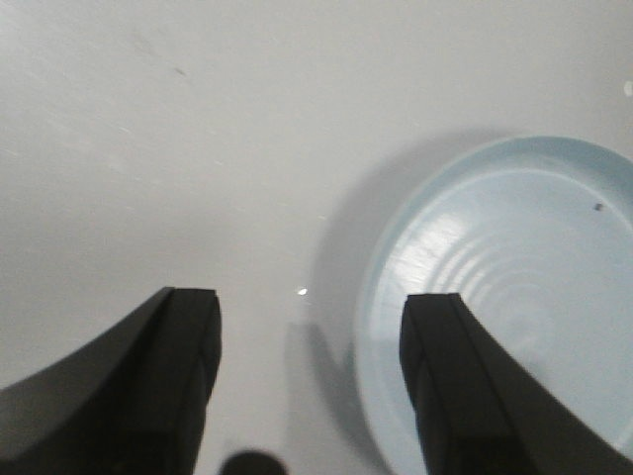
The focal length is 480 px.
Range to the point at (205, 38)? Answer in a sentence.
Relative to the camera, the point at (205, 38) sits at a depth of 200 mm.
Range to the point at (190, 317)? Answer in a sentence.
Relative to the camera, the point at (190, 317) sits at a depth of 99 mm.
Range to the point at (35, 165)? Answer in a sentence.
Relative to the camera, the point at (35, 165) sits at a depth of 189 mm.
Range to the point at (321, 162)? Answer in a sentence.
Relative to the camera, the point at (321, 162) sits at a depth of 212 mm.
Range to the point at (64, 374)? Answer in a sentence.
Relative to the camera, the point at (64, 374) sits at a depth of 76 mm.
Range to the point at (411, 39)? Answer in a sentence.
Relative to the camera, the point at (411, 39) sits at a depth of 218 mm.
